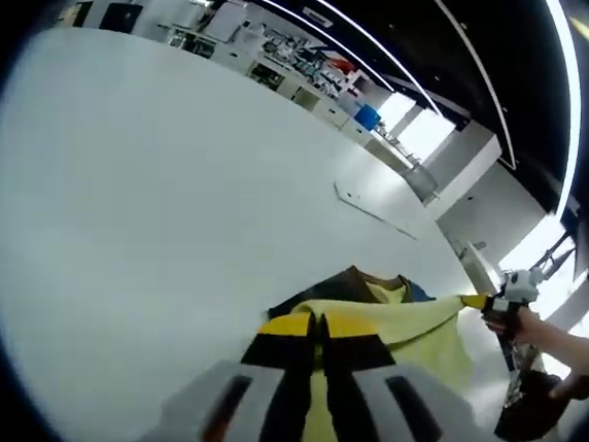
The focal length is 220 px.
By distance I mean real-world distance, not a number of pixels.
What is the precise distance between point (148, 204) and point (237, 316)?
0.395 feet

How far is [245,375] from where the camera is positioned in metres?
0.059

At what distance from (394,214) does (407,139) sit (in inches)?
243.43

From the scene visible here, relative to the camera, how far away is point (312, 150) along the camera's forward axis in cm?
48.6

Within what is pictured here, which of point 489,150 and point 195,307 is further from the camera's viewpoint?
point 489,150

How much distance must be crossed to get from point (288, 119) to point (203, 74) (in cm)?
29.6

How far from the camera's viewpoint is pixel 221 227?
19.4cm

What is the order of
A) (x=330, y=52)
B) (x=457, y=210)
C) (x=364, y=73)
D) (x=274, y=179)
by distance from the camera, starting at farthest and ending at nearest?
(x=364, y=73) → (x=330, y=52) → (x=457, y=210) → (x=274, y=179)

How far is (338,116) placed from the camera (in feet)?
6.968

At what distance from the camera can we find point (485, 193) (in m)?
3.655

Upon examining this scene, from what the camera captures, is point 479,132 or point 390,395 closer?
point 390,395

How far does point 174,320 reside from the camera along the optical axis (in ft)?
0.377

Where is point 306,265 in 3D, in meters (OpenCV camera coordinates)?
(0.012, 0.046, 0.223)

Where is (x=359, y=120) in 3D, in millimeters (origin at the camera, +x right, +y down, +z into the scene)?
(792, -1265, 2413)

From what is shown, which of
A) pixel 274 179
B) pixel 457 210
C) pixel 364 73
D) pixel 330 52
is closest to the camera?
pixel 274 179

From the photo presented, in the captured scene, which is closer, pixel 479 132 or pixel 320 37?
pixel 479 132

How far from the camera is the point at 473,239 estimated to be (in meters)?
3.700

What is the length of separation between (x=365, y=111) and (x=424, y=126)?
4203mm

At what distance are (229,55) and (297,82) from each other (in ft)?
2.607

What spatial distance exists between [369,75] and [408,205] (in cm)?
727.6

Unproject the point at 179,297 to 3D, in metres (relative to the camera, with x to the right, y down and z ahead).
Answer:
(-0.080, 0.052, 0.128)

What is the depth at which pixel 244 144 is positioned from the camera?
1.062 ft

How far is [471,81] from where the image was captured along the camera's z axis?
228.0 cm
